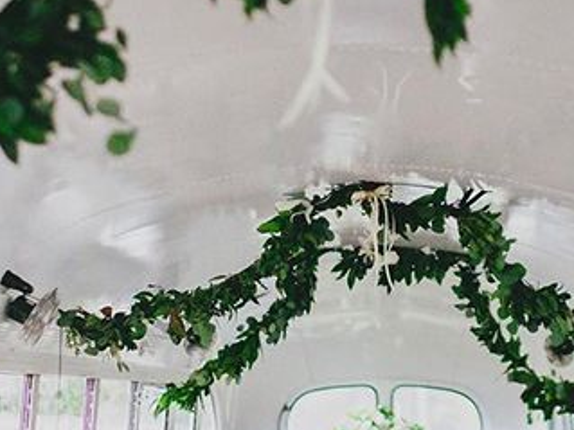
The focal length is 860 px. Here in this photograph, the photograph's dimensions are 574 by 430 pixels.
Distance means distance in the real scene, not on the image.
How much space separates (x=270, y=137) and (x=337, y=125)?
0.33 m

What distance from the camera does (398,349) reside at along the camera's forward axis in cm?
971

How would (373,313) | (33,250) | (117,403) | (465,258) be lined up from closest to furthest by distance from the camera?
(33,250) < (465,258) < (117,403) < (373,313)

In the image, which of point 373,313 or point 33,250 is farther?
point 373,313

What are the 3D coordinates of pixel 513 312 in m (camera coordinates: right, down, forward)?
(1.16, 0.50, 4.33)

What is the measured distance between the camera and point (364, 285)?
8840 mm

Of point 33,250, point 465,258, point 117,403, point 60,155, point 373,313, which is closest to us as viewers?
point 60,155

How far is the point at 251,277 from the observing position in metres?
5.44

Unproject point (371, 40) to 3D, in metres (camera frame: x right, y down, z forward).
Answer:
(0.28, -0.58, 2.86)

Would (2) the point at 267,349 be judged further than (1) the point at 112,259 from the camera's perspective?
Yes

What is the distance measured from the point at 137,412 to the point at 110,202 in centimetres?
412

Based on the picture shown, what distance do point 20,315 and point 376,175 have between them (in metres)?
2.04

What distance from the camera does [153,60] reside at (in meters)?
2.88

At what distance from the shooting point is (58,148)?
3.55 m

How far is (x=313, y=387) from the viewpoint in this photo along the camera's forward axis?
992 centimetres

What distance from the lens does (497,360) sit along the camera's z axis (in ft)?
31.0

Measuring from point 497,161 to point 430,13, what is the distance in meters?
2.92

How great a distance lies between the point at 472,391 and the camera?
9.69m

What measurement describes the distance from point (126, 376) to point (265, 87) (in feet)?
16.0

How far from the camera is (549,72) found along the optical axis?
2.87 meters

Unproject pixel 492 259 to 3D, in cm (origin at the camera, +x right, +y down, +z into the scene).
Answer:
(106, 23, 437)

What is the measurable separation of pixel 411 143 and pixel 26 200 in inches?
69.9
